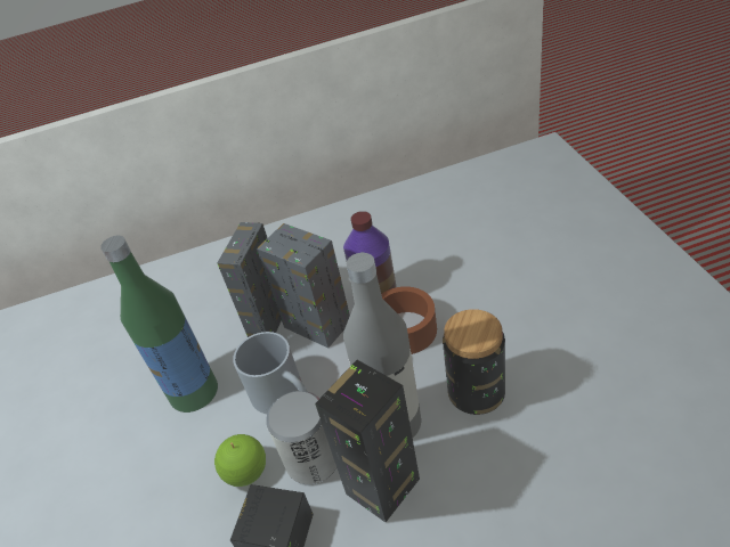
Looking at this photo, what's the depth of the can at <300, 438>? Roughly is fine.

79 centimetres.

Looking at this photo, what's the depth of point <446, 234>? Roughly is fine.

117 centimetres.

Looking at this photo, what's the depth of the bottle at <161, 332>? Roughly is fine.

86 centimetres.

Looking at this photo, what's the depth of the box at <306, 284>? Roughly is fine.

93 centimetres.

Looking at this photo, what's the depth of the mug at <264, 360>? Roughly is fine.

98 centimetres.

Looking at this photo, what's the depth of point <428, 359>? Roughly is fine.

98 centimetres.

Distance of point <103, 285> from the lens? Roughly is fine.

121 centimetres.

